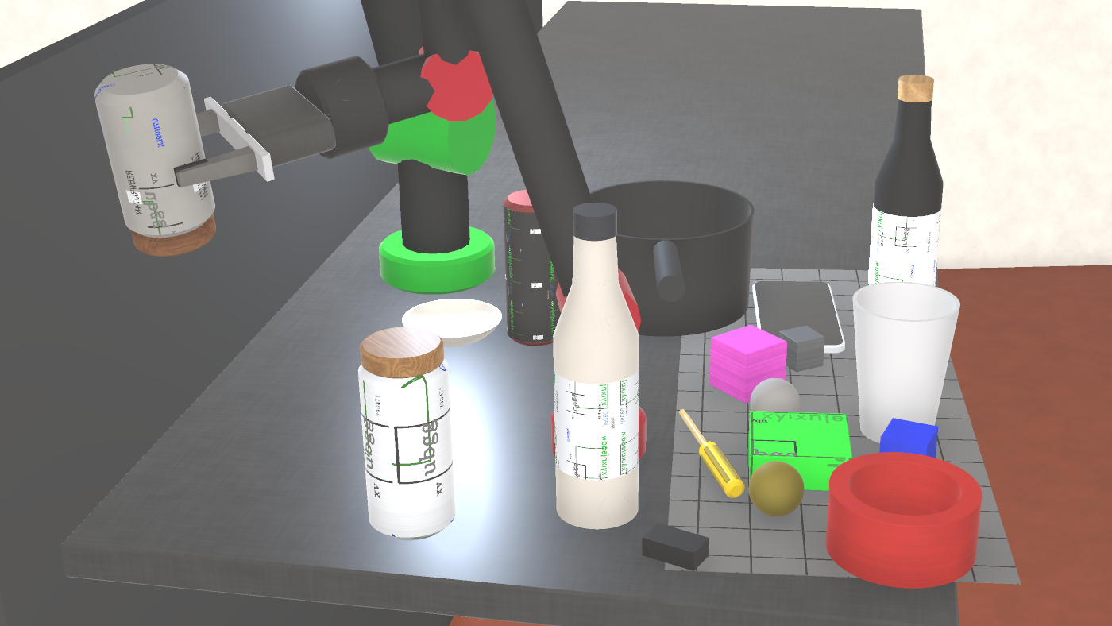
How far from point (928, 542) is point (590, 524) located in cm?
23.8

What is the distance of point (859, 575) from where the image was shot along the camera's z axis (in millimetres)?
1055

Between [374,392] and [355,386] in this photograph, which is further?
[355,386]

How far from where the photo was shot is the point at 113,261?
4.172 feet

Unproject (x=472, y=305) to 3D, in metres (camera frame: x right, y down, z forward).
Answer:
(-0.078, -0.007, 1.468)

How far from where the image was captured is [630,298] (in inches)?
45.21

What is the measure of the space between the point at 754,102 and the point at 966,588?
0.898 metres

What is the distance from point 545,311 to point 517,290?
0.032 meters

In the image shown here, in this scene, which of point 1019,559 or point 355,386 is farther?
point 1019,559

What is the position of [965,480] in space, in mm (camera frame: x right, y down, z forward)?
(282, 115, 1079)

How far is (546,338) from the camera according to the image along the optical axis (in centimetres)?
141.4

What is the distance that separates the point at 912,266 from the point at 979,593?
1259mm

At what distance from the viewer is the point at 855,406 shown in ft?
4.247

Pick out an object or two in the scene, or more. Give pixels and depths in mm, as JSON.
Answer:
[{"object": "can", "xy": [528, 275], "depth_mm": 1389}, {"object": "cup", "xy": [901, 352], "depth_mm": 1187}]

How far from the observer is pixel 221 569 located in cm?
109.8

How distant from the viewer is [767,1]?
354.3 cm

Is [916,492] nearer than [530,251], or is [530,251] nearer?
[916,492]

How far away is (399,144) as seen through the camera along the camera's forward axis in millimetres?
1500
